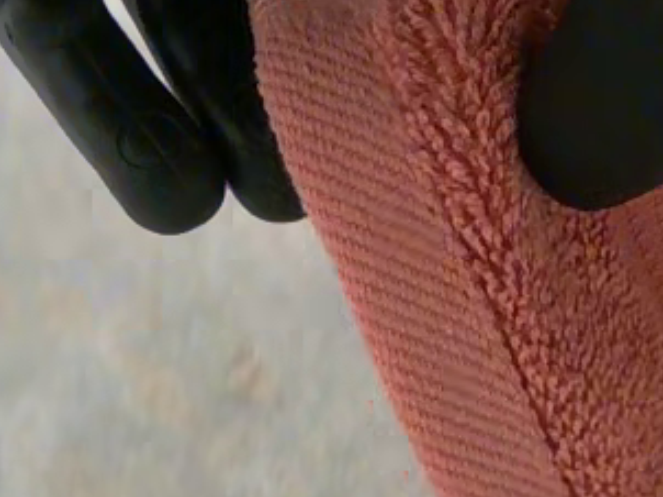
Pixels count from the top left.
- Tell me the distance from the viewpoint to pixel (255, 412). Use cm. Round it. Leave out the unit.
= 62
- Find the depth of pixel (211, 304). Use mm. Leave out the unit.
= 630
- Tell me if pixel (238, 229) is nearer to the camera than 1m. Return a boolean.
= true
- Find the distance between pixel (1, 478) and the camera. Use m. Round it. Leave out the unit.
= 0.61
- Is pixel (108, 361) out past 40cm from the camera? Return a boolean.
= true
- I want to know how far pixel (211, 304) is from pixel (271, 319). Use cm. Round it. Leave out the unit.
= 4
